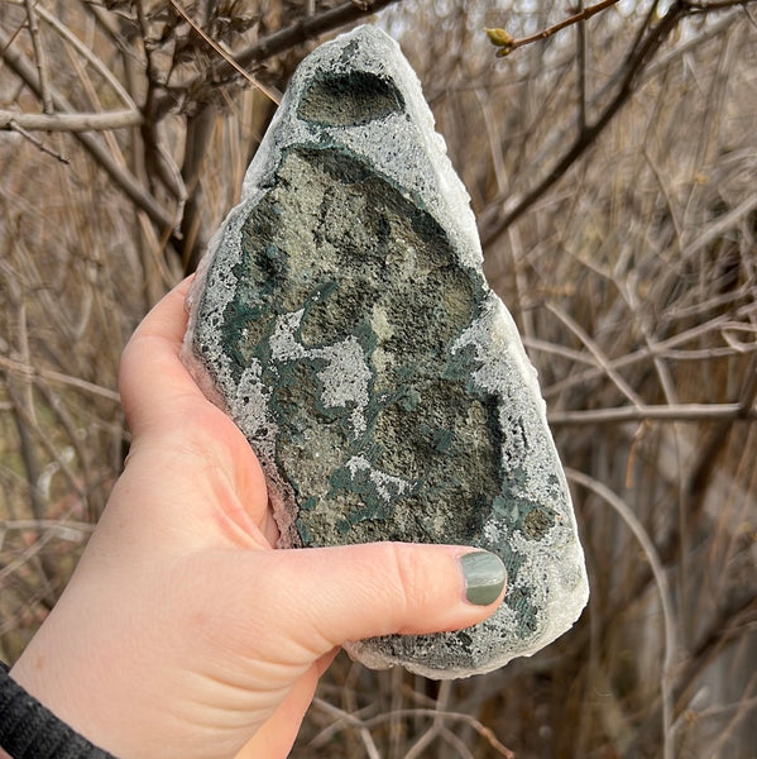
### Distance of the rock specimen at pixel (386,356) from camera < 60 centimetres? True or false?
True.

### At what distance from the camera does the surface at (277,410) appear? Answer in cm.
31.5 centimetres.

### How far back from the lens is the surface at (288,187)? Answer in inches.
12.6 inches.

